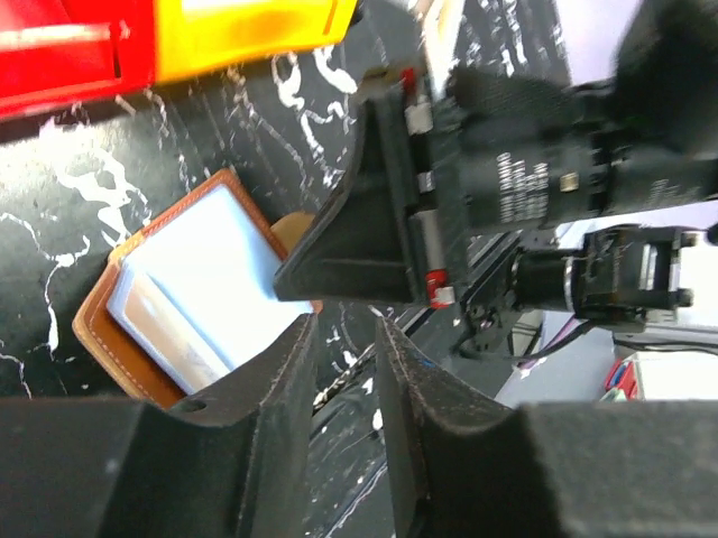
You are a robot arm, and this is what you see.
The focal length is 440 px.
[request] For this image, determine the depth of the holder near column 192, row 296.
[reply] Approximately 0.217 meters
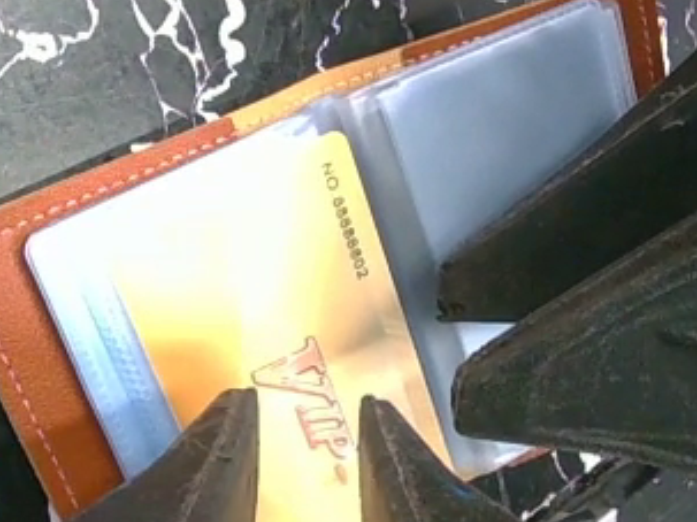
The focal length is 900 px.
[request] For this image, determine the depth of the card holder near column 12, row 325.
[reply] Approximately 0.147 meters
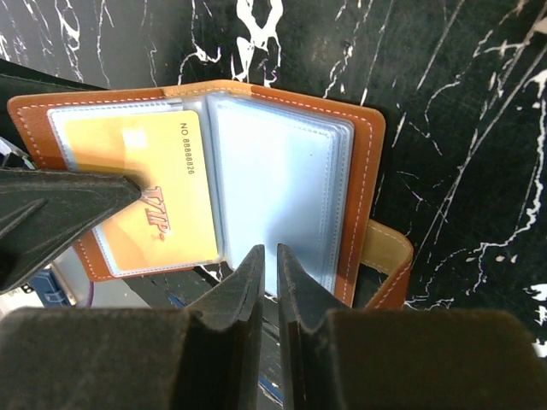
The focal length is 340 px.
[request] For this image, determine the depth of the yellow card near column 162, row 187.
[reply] Approximately 0.155 meters
